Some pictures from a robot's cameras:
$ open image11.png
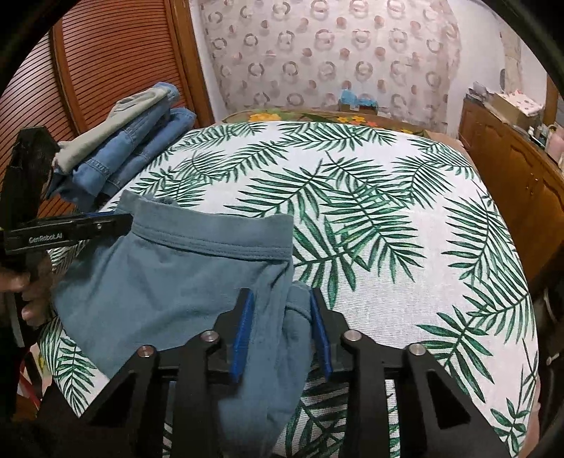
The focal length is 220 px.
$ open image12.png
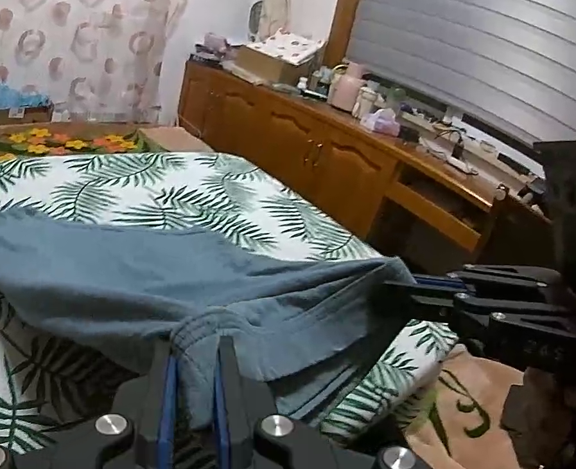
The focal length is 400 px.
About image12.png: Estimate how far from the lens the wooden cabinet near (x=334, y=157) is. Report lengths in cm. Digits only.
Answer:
163
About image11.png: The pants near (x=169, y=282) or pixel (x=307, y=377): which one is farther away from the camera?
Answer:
pants near (x=169, y=282)
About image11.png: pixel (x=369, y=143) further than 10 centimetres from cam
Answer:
yes
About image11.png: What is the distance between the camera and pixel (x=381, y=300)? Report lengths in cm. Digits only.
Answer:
13
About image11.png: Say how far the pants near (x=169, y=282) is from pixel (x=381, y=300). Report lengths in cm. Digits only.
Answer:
14
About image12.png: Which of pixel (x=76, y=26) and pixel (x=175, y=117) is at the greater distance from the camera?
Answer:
pixel (x=175, y=117)
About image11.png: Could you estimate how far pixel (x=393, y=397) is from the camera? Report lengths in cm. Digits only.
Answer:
8
